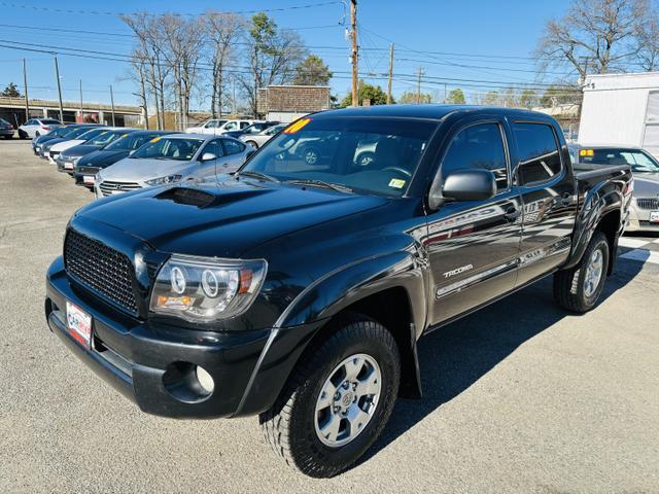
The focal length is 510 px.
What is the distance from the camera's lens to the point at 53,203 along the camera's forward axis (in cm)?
1082

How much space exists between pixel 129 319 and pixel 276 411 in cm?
79

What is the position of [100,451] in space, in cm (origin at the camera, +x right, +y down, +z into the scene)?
(-122, 109, 273)

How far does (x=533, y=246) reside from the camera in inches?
155

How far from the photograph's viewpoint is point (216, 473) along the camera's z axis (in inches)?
102

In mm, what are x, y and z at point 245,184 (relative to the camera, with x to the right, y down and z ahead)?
(-540, -401, 3285)

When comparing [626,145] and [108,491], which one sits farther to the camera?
[626,145]

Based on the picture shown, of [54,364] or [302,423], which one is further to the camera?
[54,364]

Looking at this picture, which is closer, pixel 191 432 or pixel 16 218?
pixel 191 432

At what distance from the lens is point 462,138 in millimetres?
3332

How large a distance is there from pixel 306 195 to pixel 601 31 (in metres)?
53.3

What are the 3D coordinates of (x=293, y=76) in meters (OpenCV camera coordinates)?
(-4.71, -22.58, 67.62)

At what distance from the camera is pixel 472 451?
113 inches

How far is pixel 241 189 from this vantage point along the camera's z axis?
308cm

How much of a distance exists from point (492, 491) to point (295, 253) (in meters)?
1.57

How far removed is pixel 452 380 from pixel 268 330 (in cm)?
199

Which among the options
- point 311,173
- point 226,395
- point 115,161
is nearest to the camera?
point 226,395

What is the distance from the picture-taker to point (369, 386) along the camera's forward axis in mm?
2672

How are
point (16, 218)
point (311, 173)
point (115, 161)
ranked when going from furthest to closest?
1. point (115, 161)
2. point (16, 218)
3. point (311, 173)

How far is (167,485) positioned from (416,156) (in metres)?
2.26

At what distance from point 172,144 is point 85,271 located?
829 centimetres

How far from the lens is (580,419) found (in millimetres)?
3238

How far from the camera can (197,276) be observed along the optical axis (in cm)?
215
